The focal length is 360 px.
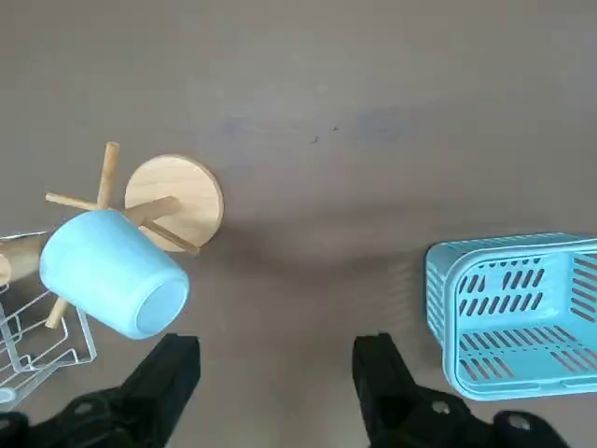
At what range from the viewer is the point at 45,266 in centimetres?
24.5

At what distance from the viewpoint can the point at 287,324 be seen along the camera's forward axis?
1.980 feet

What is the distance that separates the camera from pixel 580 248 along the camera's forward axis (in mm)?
427

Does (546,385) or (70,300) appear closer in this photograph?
(70,300)

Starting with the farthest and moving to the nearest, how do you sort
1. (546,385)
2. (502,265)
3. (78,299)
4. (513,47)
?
(502,265)
(513,47)
(546,385)
(78,299)

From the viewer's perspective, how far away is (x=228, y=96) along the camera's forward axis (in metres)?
0.531

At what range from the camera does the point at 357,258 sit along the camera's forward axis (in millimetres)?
582

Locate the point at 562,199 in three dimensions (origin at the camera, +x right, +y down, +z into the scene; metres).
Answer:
(0.416, -0.045, 0.568)

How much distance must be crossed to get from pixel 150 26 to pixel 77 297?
1.422ft

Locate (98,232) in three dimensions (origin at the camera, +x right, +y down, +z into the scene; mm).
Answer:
(-142, 4, 251)

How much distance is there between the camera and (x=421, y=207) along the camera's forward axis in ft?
1.863

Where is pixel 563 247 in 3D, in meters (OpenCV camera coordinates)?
(0.314, 0.024, 0.427)

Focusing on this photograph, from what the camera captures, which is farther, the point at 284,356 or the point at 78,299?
the point at 284,356

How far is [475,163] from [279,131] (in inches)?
12.03

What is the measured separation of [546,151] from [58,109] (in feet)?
2.434

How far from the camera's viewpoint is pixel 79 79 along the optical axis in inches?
20.59

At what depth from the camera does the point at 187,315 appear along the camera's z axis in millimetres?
599

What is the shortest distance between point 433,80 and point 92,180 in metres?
0.537

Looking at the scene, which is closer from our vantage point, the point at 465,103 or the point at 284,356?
the point at 465,103

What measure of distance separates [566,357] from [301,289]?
404 mm

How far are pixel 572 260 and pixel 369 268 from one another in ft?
1.074

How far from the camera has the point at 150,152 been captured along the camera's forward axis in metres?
0.545

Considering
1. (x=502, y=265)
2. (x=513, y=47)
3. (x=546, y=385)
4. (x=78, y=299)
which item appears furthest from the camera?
(x=502, y=265)
